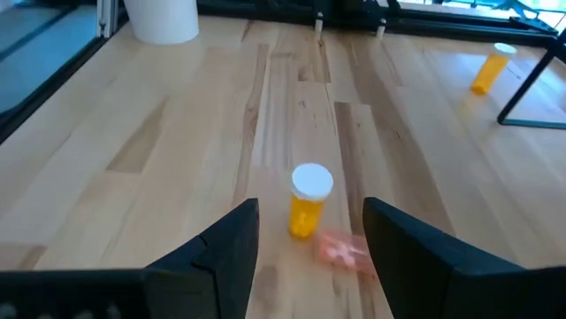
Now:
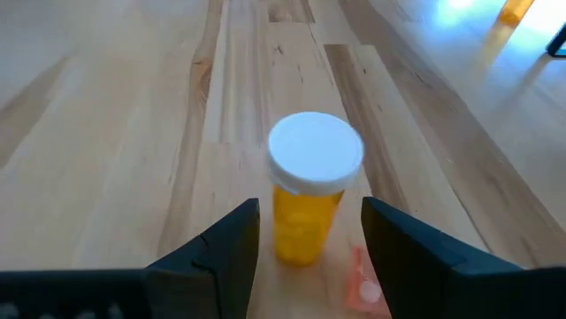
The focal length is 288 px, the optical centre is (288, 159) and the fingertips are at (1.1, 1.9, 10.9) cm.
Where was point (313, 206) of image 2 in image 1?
[308, 206]
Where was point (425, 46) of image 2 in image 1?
[408, 109]
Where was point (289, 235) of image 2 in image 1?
[297, 221]
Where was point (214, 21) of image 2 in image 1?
[260, 78]
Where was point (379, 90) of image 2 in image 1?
[366, 140]
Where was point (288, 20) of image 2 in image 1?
[311, 80]
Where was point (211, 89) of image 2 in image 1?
[257, 130]
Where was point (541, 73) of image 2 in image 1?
[489, 136]
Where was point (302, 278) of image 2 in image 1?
[302, 245]
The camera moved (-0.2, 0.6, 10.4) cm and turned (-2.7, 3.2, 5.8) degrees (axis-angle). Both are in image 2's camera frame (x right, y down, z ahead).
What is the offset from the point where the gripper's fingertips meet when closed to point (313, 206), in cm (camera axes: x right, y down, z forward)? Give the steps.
Match in image 1: (308, 206)
Lens distortion: small, but the parallax is too slight for a reliable depth
Depth by eye ≈ 8.3 cm
Right of the camera = (x - centre x) · depth / focal length = (313 - 288) · 8.3 / 288 = 0.7 cm
Down from the camera = (y - centre y) · depth / focal length = (206 - 159) · 8.3 / 288 = 1.4 cm
From the fingertips = (right, down, depth) - fingertips = (0.7, 1.4, 8.3) - (1.1, 1.9, 10.9) = (-0.4, -0.5, -2.6) cm
Would closing now pinch that exact spot? maybe
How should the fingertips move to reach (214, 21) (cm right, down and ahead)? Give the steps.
Match in image 1: (260, 78)
Lens distortion: small
With the camera's turn undone = (260, 78) rotated by (2.7, -3.2, -5.8) degrees = (234, 67)
Shift in y = 67 - 21 = 46 px
Pixels from centre = 67 - 159 = -92 px
Depth = (focal length · move down - pixels from centre · move ahead) / shift = (288 · 0.6 - (-92) · 10.4) / 46 = (172.8 - (-956.8)) / 46 = 1129.6 / 46 = 24.6 cm
Right of the camera = (x - centre x) · depth / focal length = (214 - 288) · 24.6 / 288 = -6.3 cm
Down from the camera = (y - centre y) · depth / focal length = (21 - 159) · 24.6 / 288 = -11.8 cm
From the fingertips = (right, down, depth) - fingertips = (-6.3, -11.8, 24.6) - (1.1, 1.9, 10.9) = (-7.4, -13.7, 13.7) cm
Would closing now pinch that exact spot? no
